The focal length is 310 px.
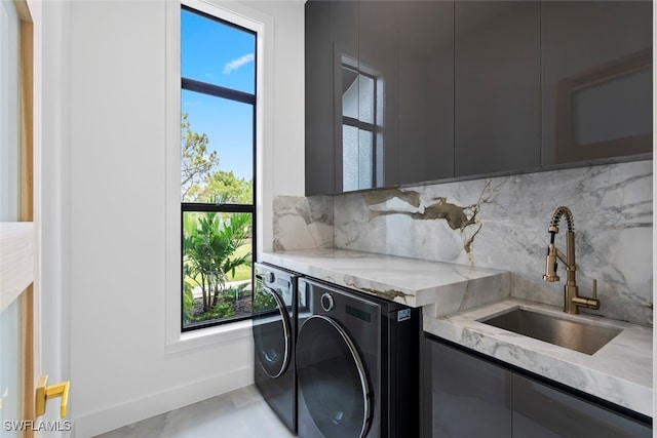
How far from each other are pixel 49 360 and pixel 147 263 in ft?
3.12

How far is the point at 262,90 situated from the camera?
2.33m

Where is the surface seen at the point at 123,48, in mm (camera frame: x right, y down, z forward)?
(-1217, -1012, 1817)

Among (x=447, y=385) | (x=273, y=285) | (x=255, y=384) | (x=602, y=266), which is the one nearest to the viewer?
(x=447, y=385)

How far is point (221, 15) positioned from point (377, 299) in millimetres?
2266

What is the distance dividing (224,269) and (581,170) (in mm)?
2201

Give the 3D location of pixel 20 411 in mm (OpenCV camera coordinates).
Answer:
(-481, 301, 477)

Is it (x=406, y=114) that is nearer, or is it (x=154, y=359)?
(x=406, y=114)

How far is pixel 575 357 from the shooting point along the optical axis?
2.66 ft

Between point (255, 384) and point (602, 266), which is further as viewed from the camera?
point (255, 384)

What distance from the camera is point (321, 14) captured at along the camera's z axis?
225 centimetres

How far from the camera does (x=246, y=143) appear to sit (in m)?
2.41

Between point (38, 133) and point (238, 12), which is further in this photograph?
point (238, 12)

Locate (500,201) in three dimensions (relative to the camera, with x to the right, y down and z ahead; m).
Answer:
(0.87, -0.09, 1.56)

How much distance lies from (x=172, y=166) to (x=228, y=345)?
1.30 meters

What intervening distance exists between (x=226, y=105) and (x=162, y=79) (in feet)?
1.55

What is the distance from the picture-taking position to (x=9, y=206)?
44 cm

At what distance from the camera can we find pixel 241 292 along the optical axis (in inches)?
94.2

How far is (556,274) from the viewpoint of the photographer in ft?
4.13

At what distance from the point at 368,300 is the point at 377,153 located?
89 centimetres

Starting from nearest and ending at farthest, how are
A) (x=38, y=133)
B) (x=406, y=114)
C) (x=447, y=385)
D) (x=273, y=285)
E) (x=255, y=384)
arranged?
(x=38, y=133), (x=447, y=385), (x=406, y=114), (x=273, y=285), (x=255, y=384)

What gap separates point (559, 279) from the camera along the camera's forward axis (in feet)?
4.17

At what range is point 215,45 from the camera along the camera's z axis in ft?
7.57
